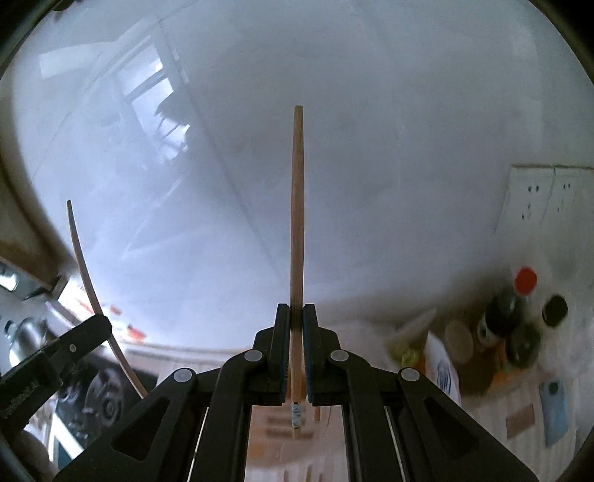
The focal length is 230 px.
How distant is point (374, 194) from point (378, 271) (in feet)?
0.342

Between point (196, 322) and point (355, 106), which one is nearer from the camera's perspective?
point (355, 106)

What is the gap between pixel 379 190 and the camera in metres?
0.204

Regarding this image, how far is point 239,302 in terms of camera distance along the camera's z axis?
331mm

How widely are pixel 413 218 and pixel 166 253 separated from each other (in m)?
0.314

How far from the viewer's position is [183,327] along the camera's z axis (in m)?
0.406

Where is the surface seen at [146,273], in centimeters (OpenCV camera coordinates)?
(-24.4, 3.6, 31.4)

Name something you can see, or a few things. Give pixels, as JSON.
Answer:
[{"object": "blue phone", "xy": [555, 410]}]

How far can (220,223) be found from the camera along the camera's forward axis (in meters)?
0.245

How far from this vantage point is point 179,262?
0.950 ft

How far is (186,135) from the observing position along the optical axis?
179 mm

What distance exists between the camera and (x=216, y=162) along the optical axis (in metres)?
0.198

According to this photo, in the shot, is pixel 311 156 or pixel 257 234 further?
pixel 257 234

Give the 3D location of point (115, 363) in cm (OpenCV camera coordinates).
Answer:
(-55.0, 34.1, 46.4)

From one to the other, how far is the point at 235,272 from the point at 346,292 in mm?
149

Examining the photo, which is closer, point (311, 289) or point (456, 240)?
point (456, 240)

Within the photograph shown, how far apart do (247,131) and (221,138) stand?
0.083 ft

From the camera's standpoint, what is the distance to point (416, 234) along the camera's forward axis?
231 millimetres
